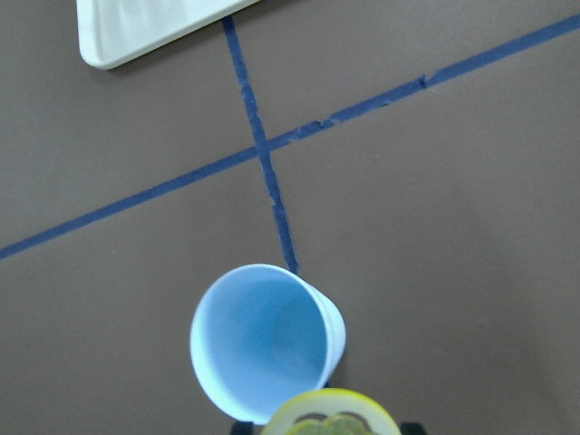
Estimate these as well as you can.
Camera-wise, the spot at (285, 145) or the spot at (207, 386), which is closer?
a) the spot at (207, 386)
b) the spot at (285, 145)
a

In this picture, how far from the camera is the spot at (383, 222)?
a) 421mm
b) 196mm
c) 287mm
c

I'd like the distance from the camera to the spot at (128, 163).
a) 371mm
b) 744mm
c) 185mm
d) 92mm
a

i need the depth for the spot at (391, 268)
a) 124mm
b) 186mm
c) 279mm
c

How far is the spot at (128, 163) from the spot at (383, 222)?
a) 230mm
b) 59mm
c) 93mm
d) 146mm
a

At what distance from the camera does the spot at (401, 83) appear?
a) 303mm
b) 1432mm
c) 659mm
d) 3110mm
a

